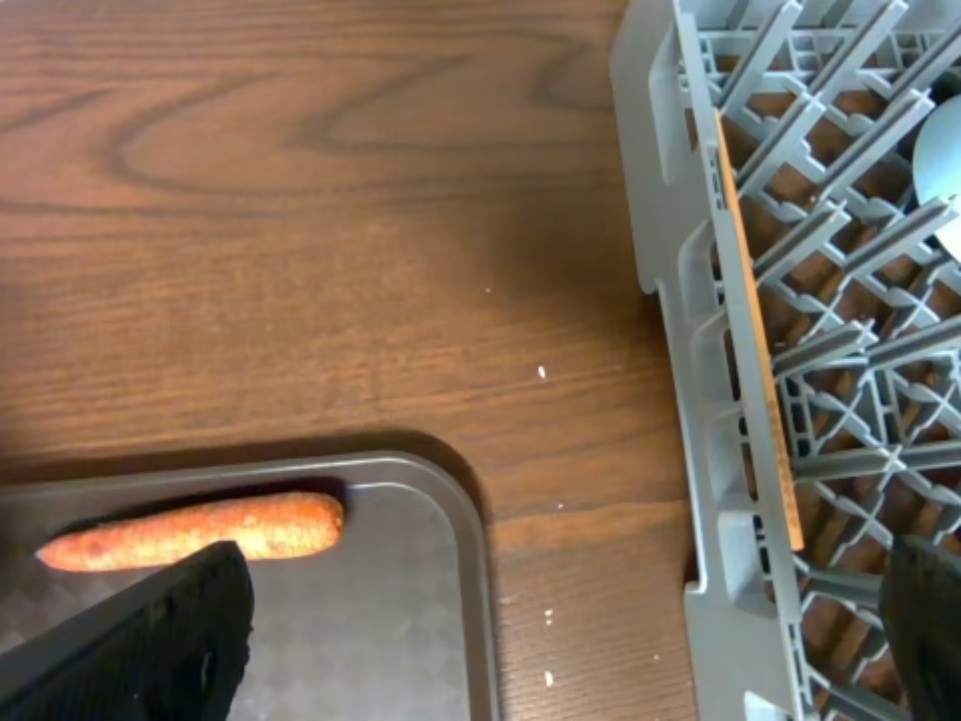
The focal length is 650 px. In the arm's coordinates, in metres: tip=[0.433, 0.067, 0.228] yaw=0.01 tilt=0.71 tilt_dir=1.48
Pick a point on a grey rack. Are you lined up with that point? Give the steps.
Grey rack: at (949, 377)
Going straight down, the gripper lands at: (511, 558)
Error right in the picture: about 0.232 m
Error up in the picture: about 0.095 m
Picture right, in the arm's axes = (cos(yaw), sin(yaw)) = (cos(0.01), sin(0.01)) = (1.000, 0.010)
Picture up, in the arm's axes = (-sin(yaw), cos(yaw)) = (-0.010, 1.000)
Move = error right * picture right + error up * picture up = 0.232 * (1.000, 0.010) + 0.095 * (-0.010, 1.000) = (0.231, 0.097) m
Goal = tip + move = (0.433, 0.067) + (0.231, 0.097) = (0.664, 0.164) m
Distance to move = sqrt(0.231^2 + 0.097^2) = 0.251 m
Lined up (within 0.02 m)? 0.251 >= 0.02, so no
